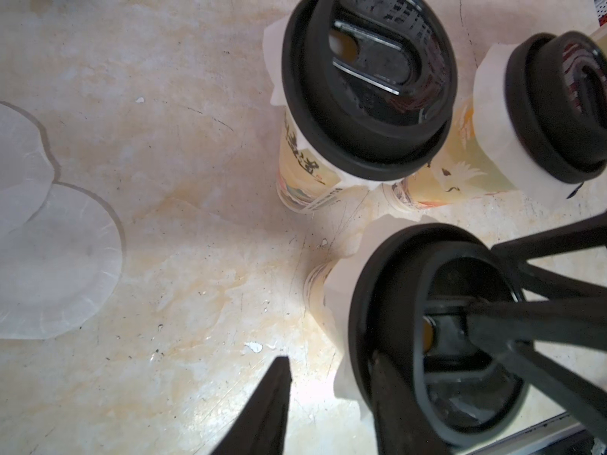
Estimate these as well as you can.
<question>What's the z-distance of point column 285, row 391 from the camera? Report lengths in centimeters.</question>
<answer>9.0 centimeters</answer>
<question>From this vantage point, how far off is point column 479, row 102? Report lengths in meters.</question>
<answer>0.146 meters</answer>
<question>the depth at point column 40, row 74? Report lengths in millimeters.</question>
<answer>249 millimeters</answer>
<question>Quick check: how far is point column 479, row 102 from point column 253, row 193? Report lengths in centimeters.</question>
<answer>20.6 centimeters</answer>
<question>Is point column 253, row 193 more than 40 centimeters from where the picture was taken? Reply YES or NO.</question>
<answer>NO</answer>
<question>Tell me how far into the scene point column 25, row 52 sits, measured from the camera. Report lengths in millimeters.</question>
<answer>249 millimeters</answer>
